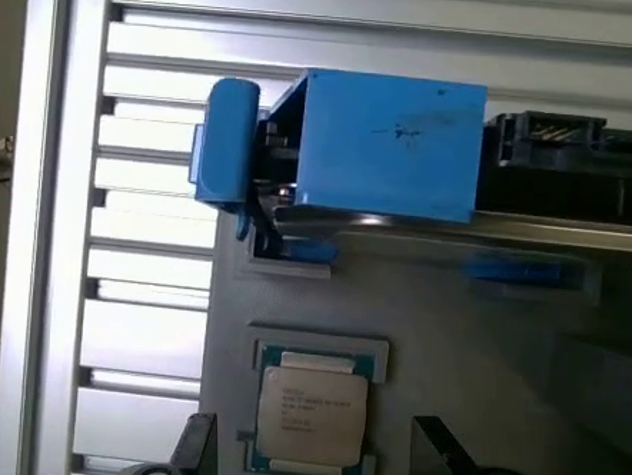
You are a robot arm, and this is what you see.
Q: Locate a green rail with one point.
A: I don't see a green rail.
Q: Can the camera see the cpu right now?
A: yes
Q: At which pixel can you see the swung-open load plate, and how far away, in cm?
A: I don't see the swung-open load plate anywhere in the frame.
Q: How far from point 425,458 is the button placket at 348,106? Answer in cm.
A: The camera can't see the button placket from here.
